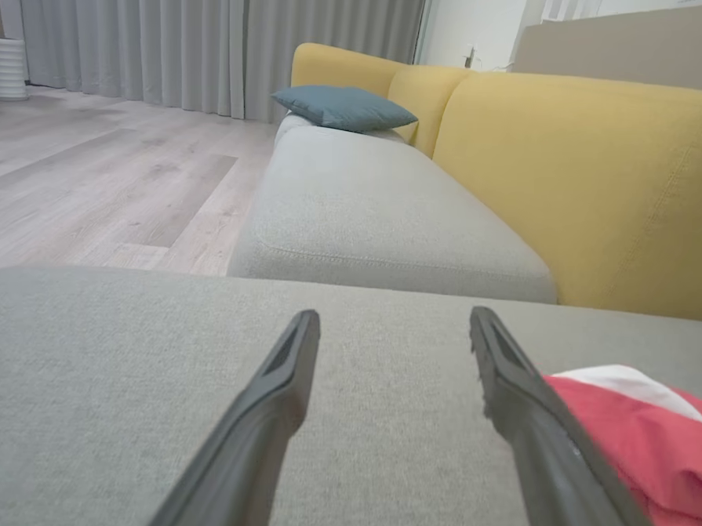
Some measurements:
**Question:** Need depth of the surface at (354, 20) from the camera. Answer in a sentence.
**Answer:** The camera is 11 ft from the surface at (354, 20).

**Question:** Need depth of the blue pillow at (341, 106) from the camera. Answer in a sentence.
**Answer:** The camera is 5 ft from the blue pillow at (341, 106).

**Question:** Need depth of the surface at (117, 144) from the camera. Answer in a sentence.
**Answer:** The camera is 7 ft from the surface at (117, 144).

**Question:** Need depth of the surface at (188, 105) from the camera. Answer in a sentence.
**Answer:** The camera is 11 ft from the surface at (188, 105).

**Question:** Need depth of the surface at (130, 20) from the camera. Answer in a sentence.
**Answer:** The camera is 10 ft from the surface at (130, 20).

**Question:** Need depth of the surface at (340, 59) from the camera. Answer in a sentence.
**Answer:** The camera is 9 ft from the surface at (340, 59).

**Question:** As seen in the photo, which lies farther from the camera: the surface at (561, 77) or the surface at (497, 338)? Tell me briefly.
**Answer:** Probably the surface at (561, 77).

